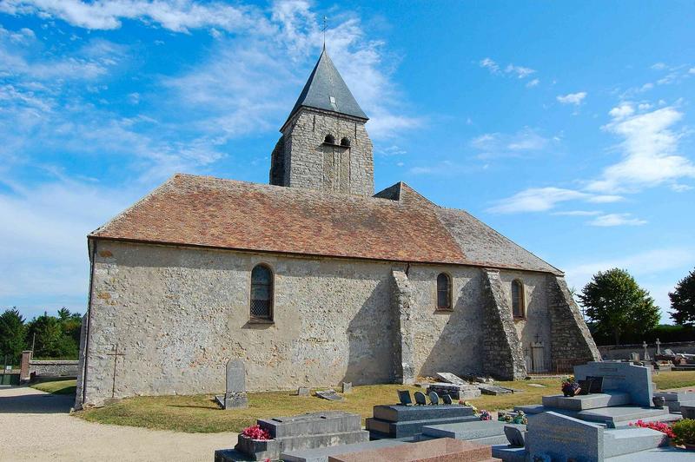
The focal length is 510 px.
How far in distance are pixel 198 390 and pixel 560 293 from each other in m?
17.0

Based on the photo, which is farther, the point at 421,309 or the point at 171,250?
the point at 421,309

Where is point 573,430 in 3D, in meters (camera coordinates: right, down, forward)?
(3.19, 2.81, 7.17)

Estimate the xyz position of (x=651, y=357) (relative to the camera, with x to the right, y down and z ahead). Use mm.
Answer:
(18496, 7700, 30984)

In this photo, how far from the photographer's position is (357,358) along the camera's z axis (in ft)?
64.3

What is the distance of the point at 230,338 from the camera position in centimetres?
1756

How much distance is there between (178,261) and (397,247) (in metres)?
8.98

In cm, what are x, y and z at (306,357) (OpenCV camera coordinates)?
(-151, 463, 1862)

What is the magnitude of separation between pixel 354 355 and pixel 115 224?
9.81 m

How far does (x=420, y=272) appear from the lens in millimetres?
21484

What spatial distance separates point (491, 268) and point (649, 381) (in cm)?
1167

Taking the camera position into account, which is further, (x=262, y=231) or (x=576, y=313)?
(x=576, y=313)

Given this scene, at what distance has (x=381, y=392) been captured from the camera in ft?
58.4

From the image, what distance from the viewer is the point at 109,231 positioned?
1647 cm

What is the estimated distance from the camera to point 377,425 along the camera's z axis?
10305 millimetres

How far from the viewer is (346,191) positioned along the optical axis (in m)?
28.3

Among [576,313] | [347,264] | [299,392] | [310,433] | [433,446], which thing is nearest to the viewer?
[433,446]

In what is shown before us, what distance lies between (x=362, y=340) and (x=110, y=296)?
9.16 metres

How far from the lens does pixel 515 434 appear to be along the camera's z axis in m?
8.47

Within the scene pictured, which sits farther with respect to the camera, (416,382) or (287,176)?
(287,176)

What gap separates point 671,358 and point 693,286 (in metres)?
17.7

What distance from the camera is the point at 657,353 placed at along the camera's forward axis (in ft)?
93.4

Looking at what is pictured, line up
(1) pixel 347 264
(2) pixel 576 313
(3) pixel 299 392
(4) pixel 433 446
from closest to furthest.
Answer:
1. (4) pixel 433 446
2. (3) pixel 299 392
3. (1) pixel 347 264
4. (2) pixel 576 313
